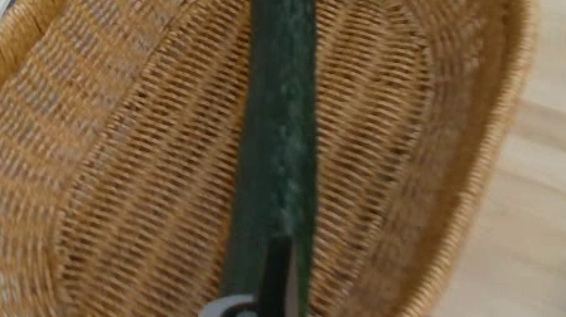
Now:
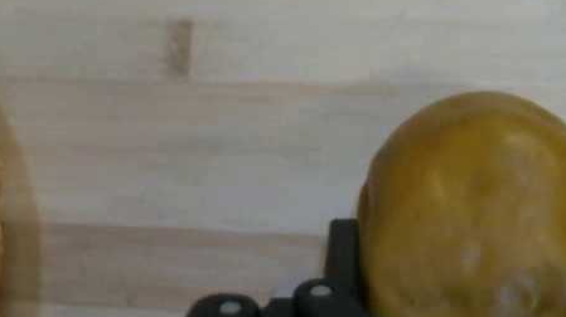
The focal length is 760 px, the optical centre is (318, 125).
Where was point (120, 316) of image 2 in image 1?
[525, 140]
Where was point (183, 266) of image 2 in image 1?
[563, 128]
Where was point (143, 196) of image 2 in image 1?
[546, 92]
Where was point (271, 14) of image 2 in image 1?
out of view
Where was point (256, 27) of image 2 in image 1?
out of view
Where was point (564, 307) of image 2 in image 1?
out of view
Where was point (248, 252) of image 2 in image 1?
out of view
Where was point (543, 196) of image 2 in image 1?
out of view
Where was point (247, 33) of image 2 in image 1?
out of view
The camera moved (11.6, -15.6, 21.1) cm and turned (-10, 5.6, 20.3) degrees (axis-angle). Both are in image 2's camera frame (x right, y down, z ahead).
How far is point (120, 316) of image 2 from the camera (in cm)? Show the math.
Match in image 1: (525, 140)
Lens distortion: small
Corrected for the turn = (525, 140) rotated by (10, -5.6, -20.3) degrees = (421, -50)
Shift in y = -50 - 316 = -366 px
Pixels from centre = -50 - 125 = -175 px
Depth = (focal length * move down - pixels from centre * move ahead) / shift = (760 * (-15.6) - (-175) * 21.1) / (-366) = (-11856 - (-3692.5)) / (-366) = -8163.5 / (-366) = 22.3 cm
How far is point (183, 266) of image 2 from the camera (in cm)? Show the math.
Match in image 1: (563, 128)
Lens distortion: small
Corrected for the turn = (563, 128) rotated by (10, -5.6, -20.3) degrees = (452, -74)
Shift in y = -74 - 266 = -340 px
Pixels from centre = -74 - 125 = -199 px
Depth = (focal length * move down - pixels from centre * move ahead) / shift = (760 * (-15.6) - (-199) * 21.1) / (-340) = (-11856 - (-4198.9)) / (-340) = -7657.1 / (-340) = 22.5 cm
